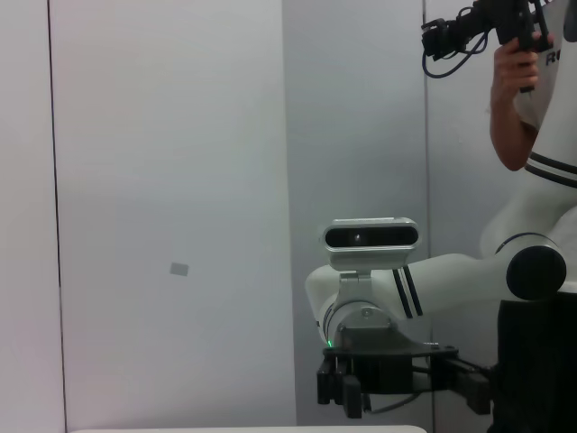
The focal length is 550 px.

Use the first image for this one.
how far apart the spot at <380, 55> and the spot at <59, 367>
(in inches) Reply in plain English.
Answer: About 39.1in.
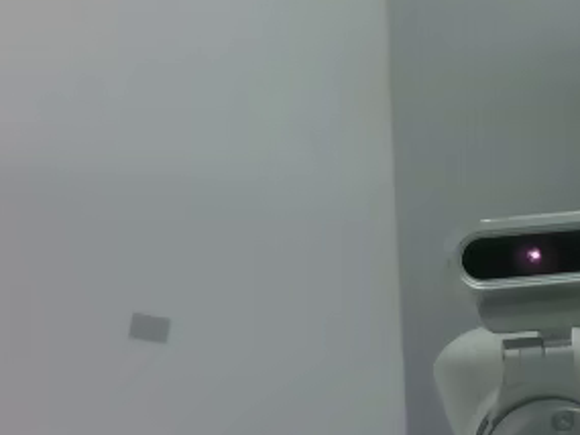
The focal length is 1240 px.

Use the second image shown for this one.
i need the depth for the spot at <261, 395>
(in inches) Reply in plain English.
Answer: Maybe 34.6in.
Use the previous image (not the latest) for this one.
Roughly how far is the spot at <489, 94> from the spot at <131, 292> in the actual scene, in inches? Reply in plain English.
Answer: Close to 39.9in.
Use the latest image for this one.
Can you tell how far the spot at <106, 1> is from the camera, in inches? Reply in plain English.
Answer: Estimated at 34.2in.
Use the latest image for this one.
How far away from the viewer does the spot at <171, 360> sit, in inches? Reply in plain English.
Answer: Somewhere near 34.3in.
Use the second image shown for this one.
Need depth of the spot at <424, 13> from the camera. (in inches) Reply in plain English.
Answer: Around 51.7in.
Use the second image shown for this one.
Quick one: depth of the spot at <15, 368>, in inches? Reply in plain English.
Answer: Approximately 33.6in.
